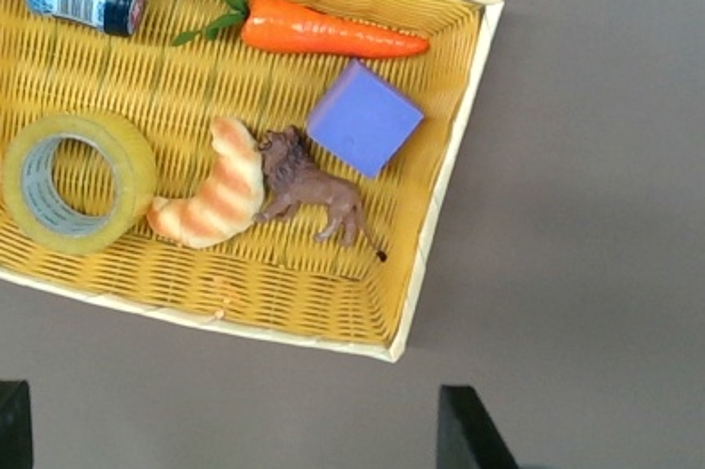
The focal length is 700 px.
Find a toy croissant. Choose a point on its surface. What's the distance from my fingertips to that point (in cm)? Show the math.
Where the fingertips would meet: pixel (241, 401), depth ≈ 16.4 cm
Toy croissant: pixel (213, 197), depth ≈ 56.3 cm
Forward = object depth − fingertip depth = 56.3 − 16.4 = 39.9 cm
Right of the fingertips ≈ -4.9 cm
Down from the fingertips ≈ -2.1 cm
Distance = √(forward² + right² + down²) = √(39.9² + (-4.9)² + (-2.1)²) = 40.3 cm
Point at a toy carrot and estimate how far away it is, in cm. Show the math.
Location: (330, 34)
Opposite edges: (228, 7), (429, 43)
Size in the image = √((429 − 228)² + (43 − 7)²) = 204 px
Actual size ≈ 15.8 cm
Depth = focal length × actual size ÷ size in the image = 700 × 15.8 ÷ 204 = 54.2 cm
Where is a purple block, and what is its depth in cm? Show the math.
Location: (364, 119)
Opposite edges: (334, 157), (390, 85)
Size in the image = √((390 − 334)² + (157 − 85)²) = 91 px
Actual size ≈ 6.7 cm
Depth = focal length × actual size ÷ size in the image = 700 × 6.7 ÷ 91 = 51.5 cm
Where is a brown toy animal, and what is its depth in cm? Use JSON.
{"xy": [310, 187], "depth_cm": 55.3}
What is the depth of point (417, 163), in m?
0.545
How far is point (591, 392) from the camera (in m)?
0.608
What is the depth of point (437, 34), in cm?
53.9
